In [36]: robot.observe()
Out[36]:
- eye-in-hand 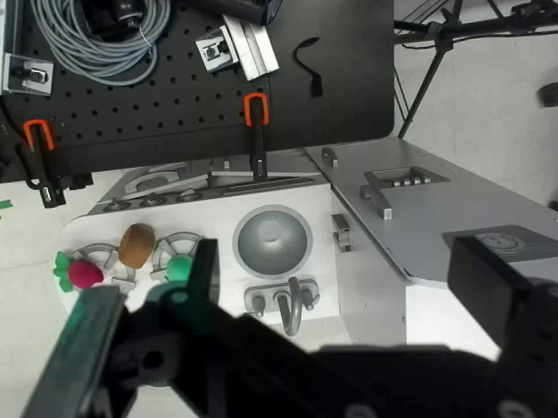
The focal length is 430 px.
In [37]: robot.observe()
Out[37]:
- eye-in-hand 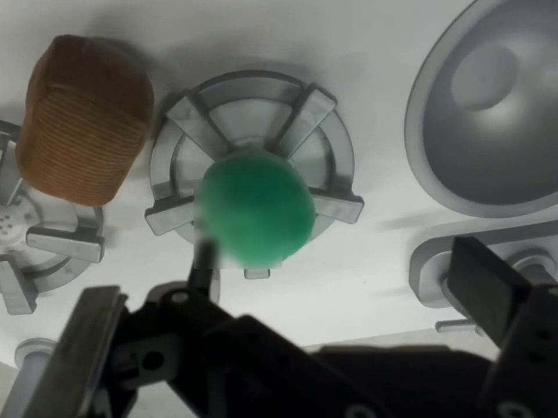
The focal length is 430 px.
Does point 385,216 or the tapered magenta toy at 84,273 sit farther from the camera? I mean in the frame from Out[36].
tapered magenta toy at 84,273

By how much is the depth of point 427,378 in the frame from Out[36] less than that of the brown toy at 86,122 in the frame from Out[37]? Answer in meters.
0.101

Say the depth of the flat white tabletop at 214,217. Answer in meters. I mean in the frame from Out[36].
0.840

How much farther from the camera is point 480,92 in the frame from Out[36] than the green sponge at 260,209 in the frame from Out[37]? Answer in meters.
1.161

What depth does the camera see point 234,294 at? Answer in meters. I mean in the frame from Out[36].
0.890

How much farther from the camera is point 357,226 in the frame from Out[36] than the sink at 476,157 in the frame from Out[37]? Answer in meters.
0.381

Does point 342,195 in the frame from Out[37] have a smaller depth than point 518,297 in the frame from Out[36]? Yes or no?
no

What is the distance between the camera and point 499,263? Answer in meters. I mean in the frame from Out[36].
0.138

